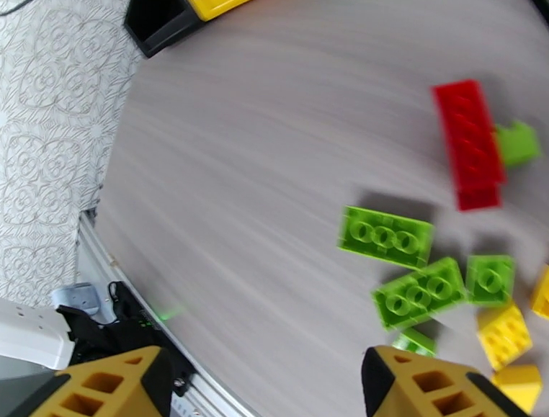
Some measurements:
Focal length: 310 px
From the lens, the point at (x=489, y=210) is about 17 cm away.
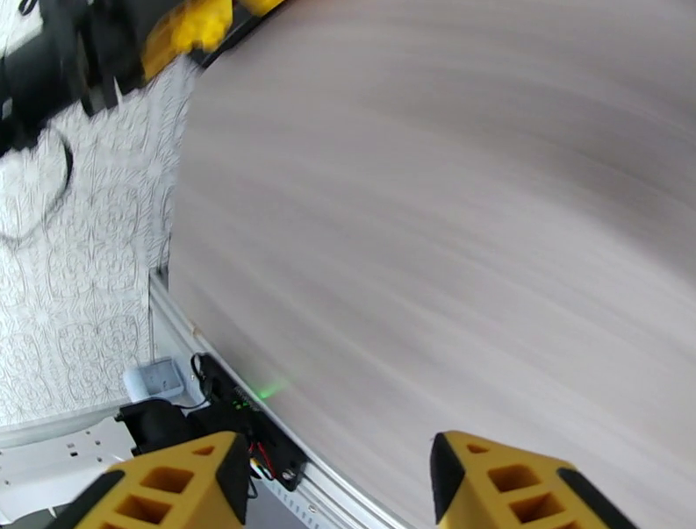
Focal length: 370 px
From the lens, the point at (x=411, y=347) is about 24 cm away.
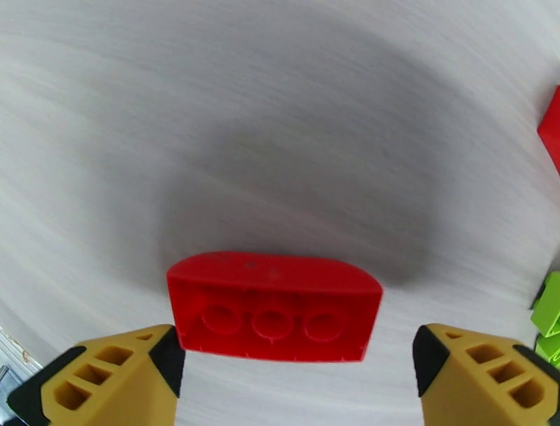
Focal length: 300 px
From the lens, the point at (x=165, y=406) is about 7 cm away.
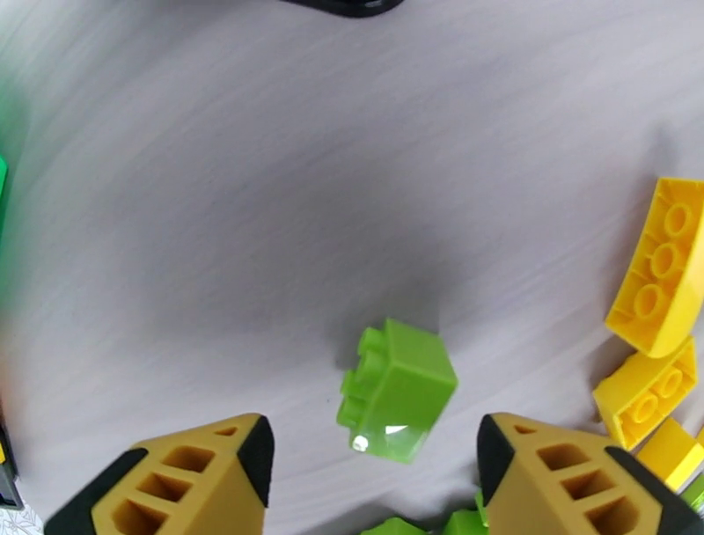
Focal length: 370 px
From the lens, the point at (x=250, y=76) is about 10 cm away.
